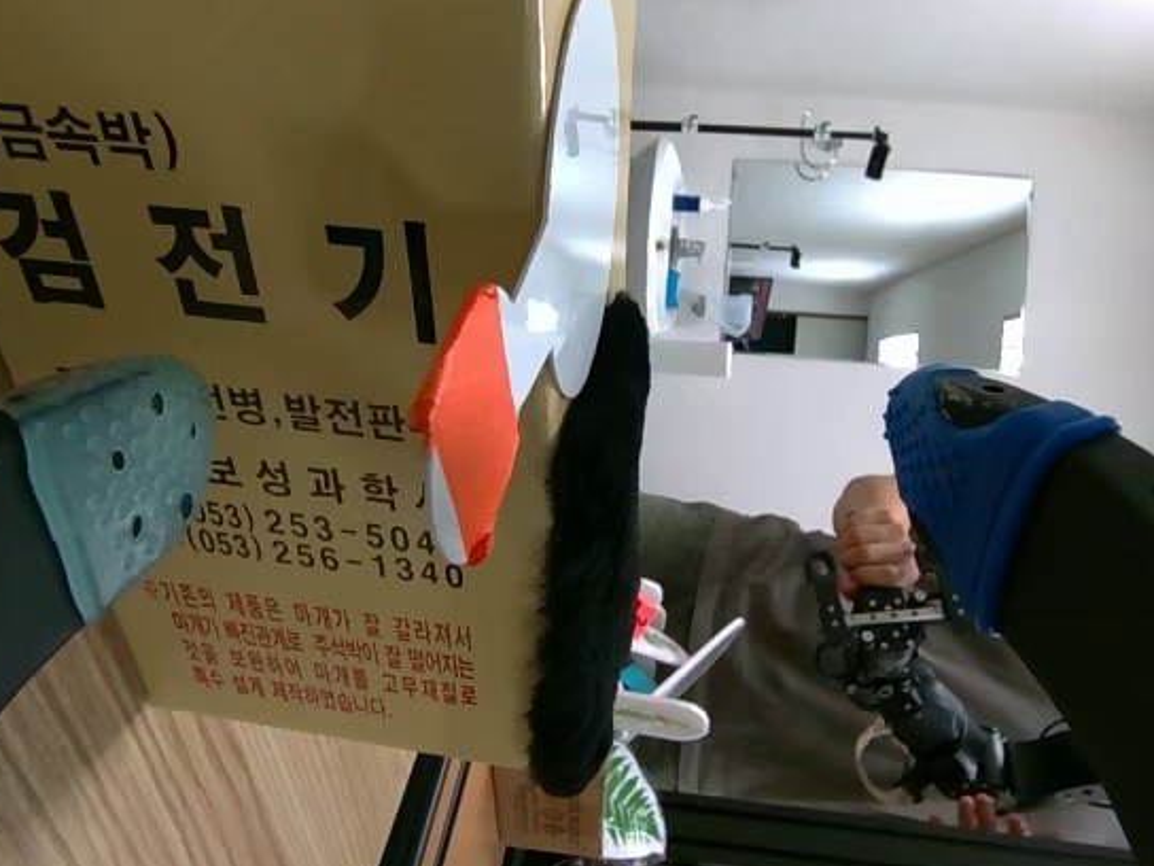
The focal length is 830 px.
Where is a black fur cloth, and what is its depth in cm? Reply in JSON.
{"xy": [592, 476], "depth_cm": 15.3}
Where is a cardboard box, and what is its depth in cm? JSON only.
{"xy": [242, 94], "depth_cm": 11.2}
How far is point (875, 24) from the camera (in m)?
1.96
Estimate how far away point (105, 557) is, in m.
0.09
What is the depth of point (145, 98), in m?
0.11
